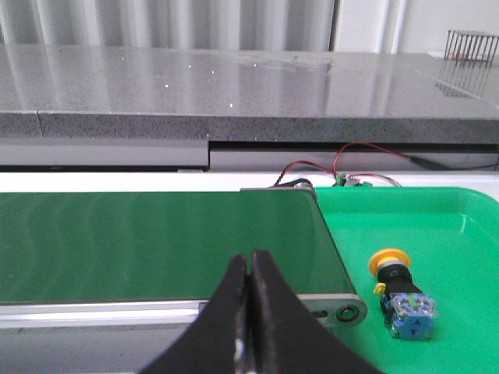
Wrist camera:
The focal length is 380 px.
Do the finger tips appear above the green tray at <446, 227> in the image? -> no
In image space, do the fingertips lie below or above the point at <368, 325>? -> above
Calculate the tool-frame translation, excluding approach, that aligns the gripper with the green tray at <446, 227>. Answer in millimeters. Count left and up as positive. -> (-233, -147)
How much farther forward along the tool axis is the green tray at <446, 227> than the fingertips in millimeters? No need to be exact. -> 316
